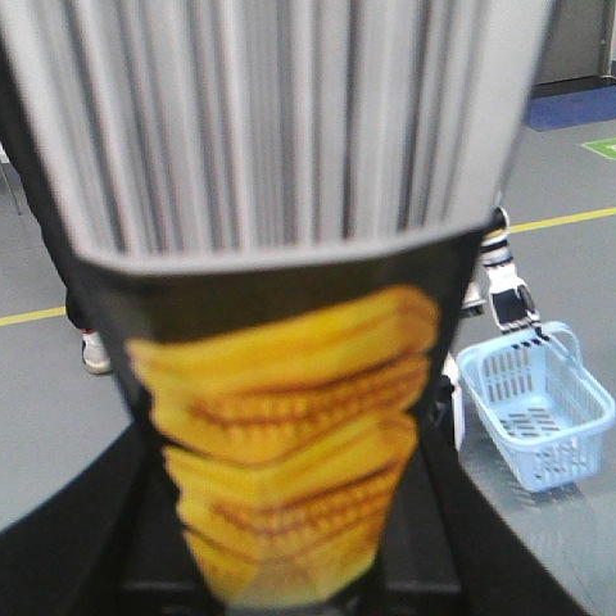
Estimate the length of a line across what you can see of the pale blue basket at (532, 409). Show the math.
Physical size ≈ 23.6 cm
Edges: (491, 434), (590, 375)
Size in the image = √((590 - 491)² + (434 - 375)²) = 115 px
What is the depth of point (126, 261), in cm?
6.4
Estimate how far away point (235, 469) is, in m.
0.073
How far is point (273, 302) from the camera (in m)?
0.065
